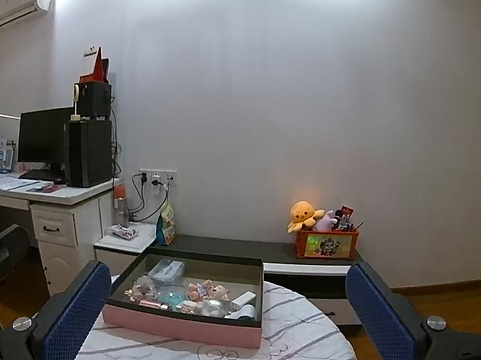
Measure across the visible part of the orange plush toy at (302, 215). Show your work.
True size ~ 19.2 cm
Edge pixels: (287, 231), (312, 206)
Size in pixels = sqrt((312 - 287)**2 + (231 - 206)**2) = 35 px
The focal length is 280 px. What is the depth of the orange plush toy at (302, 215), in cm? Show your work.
Depth = focal length * true size / size in pixels = 280 * 19.2 / 35 = 153.6 cm
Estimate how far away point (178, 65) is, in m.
1.542
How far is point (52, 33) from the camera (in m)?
1.605
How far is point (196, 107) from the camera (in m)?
1.568
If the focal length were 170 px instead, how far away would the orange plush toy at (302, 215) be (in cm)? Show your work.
Depth = focal length * true size / size in pixels = 170 * 19.2 / 35 = 93.3 cm
